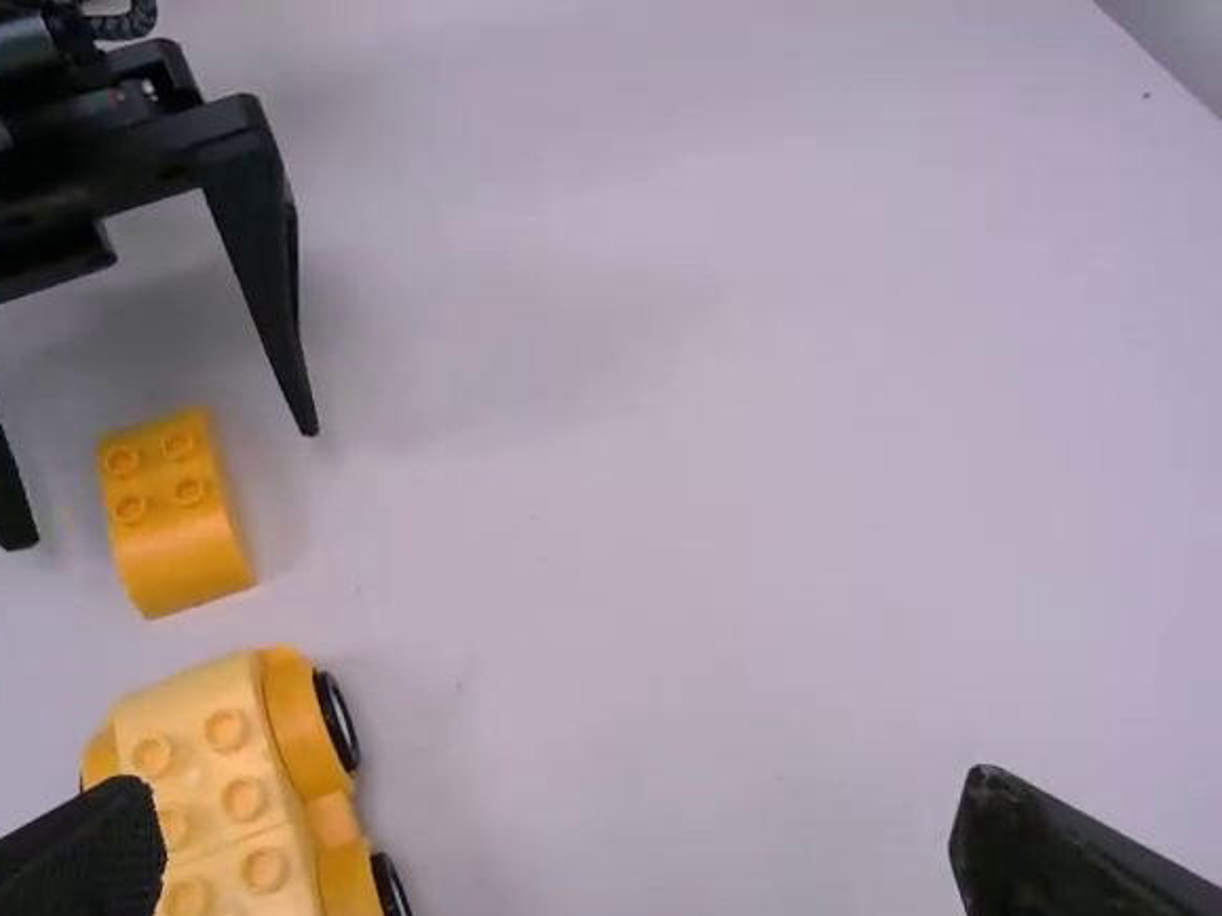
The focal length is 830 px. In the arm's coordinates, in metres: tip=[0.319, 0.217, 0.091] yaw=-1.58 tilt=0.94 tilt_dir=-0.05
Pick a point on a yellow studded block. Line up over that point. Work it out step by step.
Yellow studded block: at (178, 547)
Going straight down, the gripper lands at: (534, 892)
Offset right in the picture: about -0.099 m
Offset up in the picture: about 0.085 m
Picture right, in the arm's axes = (cos(yaw), sin(yaw)) = (cos(-1.58), sin(-1.58)) = (-0.009, -1.000)
Picture up, in the arm's axes = (-sin(yaw), cos(yaw)) = (1.000, -0.009)
Move = offset right * picture right + offset up * picture up = -0.099 * (-0.009, -1.000) + 0.085 * (1.000, -0.009) = (0.086, 0.098) m
Goal = tip + move = (0.319, 0.217) + (0.086, 0.098) = (0.405, 0.315) m
Distance to move = sqrt(0.086^2 + 0.098^2) = 0.130 m
Lined up to begin with (within 0.02 m)? 0.130 >= 0.02, so no
